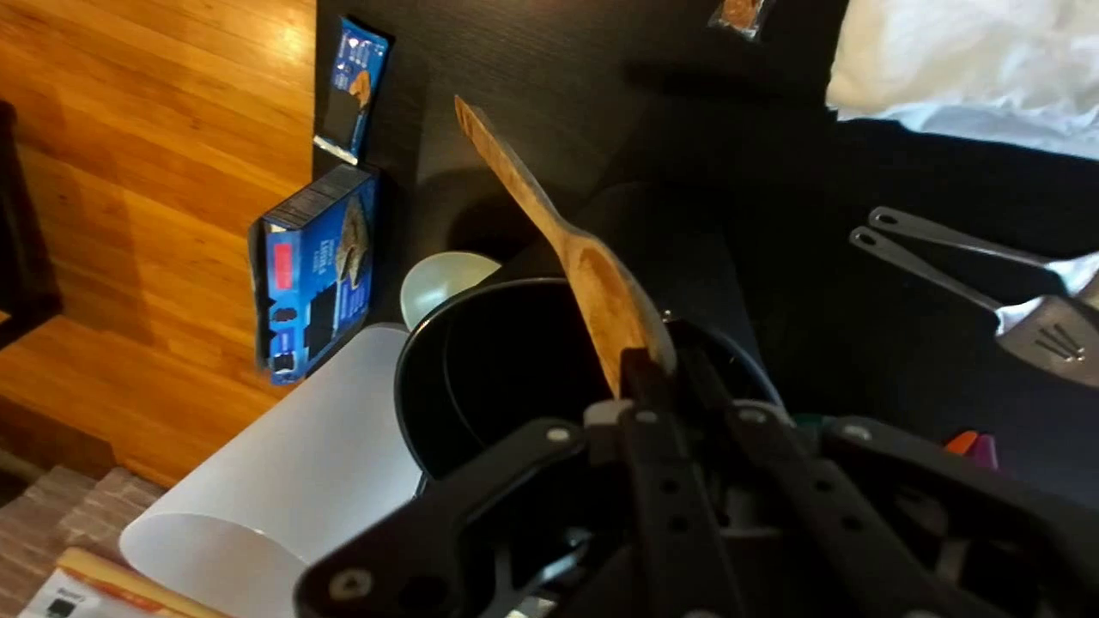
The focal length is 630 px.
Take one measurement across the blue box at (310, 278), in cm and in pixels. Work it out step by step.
Real size ≈ 20.8 cm
Edges: (305, 374), (317, 180)
Size in pixels = √((317 − 305)² + (374 − 180)²) = 194 px
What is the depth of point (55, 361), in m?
2.433
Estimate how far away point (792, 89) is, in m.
0.521
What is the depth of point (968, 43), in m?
0.453
